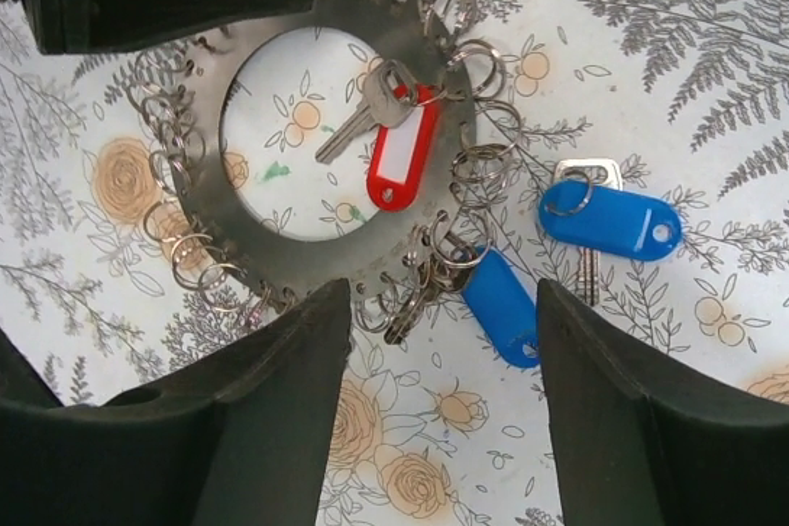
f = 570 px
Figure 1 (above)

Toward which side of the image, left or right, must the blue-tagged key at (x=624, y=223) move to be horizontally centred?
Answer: left
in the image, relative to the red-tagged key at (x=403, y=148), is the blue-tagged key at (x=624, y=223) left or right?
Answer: right
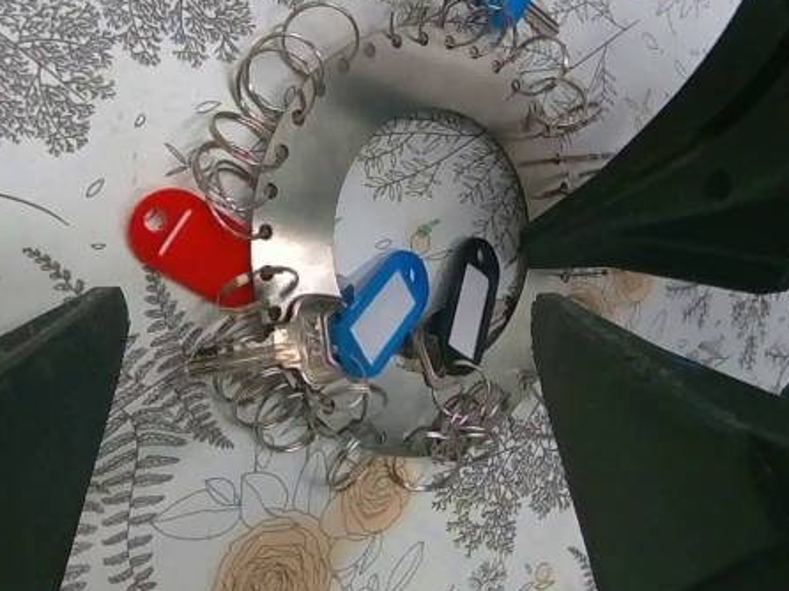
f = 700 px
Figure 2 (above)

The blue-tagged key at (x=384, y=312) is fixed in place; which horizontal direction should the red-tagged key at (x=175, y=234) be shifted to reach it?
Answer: right
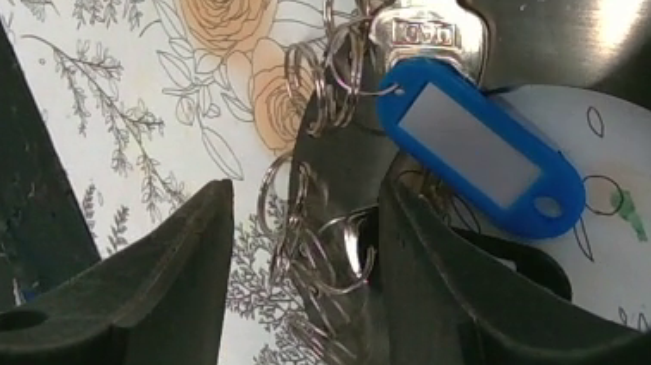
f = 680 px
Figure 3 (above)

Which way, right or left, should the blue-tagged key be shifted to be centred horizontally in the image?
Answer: left
